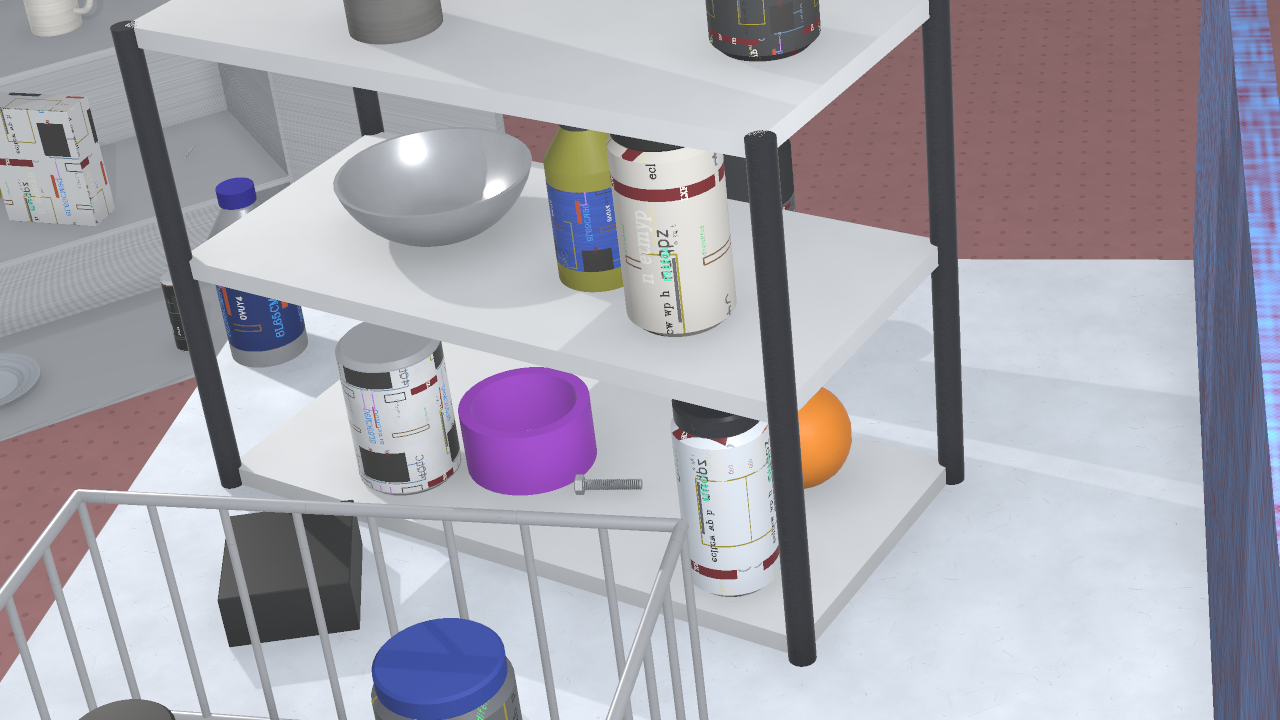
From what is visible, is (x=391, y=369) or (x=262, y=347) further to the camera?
(x=262, y=347)

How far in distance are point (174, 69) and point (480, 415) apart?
89.03 inches

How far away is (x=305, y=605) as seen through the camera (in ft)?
4.702

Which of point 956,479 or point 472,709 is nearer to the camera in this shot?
point 472,709

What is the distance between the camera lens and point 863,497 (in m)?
1.493

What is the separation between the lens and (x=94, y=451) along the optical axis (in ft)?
11.185

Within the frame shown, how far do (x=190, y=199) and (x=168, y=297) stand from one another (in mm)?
197

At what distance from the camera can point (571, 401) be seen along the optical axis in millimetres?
1577

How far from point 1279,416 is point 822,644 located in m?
0.560

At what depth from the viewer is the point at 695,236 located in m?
1.319

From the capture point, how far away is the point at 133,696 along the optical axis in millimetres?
1377

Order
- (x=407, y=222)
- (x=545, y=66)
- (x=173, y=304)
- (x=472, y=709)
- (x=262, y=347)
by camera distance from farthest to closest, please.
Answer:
(x=173, y=304) → (x=262, y=347) → (x=407, y=222) → (x=545, y=66) → (x=472, y=709)

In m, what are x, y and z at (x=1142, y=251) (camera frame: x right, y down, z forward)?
(0.828, -0.179, 3.609)

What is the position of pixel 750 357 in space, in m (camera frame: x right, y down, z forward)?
(0.067, -0.002, 1.330)

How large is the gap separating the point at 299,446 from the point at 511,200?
280 mm

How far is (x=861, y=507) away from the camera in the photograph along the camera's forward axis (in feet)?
4.868

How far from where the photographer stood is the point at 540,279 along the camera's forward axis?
1.441m
